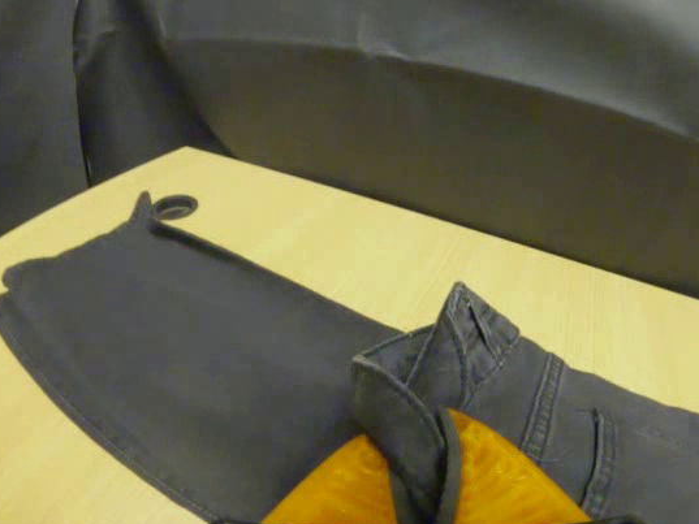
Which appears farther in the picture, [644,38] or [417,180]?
[417,180]

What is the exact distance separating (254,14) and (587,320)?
49.4cm

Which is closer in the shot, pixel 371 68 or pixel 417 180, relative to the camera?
pixel 371 68

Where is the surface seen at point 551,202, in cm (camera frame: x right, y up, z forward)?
(20.1, 6.9, 38.3)

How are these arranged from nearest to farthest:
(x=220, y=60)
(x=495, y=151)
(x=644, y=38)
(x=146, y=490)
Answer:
(x=146, y=490)
(x=644, y=38)
(x=495, y=151)
(x=220, y=60)

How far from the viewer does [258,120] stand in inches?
18.89

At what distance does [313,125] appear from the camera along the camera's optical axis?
1.501 ft

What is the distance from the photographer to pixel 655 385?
250 millimetres

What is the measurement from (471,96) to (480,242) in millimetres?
169

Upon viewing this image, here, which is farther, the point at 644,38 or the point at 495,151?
the point at 495,151

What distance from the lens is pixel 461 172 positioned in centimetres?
41.4

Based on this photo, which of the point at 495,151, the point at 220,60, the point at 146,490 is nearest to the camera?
the point at 146,490

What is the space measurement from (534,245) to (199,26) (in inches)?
19.61

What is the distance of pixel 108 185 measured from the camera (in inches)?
18.61

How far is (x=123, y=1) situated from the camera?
0.433 meters

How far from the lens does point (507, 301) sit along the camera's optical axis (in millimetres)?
340

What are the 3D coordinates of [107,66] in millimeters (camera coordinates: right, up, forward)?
(-380, 319, 487)

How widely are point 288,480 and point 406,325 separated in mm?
163

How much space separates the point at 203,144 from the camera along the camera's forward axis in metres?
0.556

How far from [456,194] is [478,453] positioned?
0.364m

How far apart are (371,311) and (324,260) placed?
0.081m

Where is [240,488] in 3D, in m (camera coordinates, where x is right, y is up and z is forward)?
(-0.060, -0.128, 0.179)

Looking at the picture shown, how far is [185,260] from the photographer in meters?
0.336
